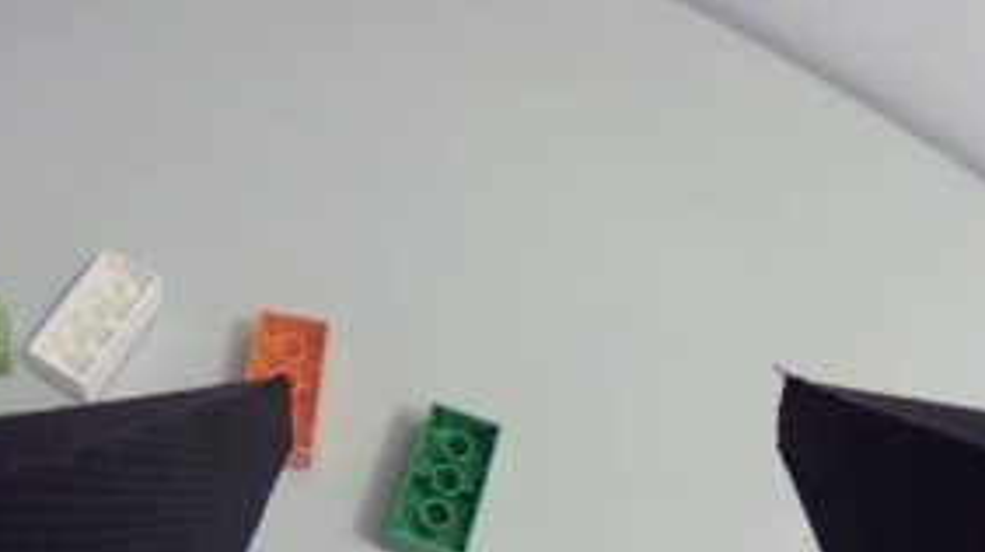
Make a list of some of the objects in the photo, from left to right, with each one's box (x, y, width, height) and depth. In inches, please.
white toy brick: [24, 248, 137, 154]; 11.6 in
orange toy brick: [245, 311, 83, 157]; 12.8 in

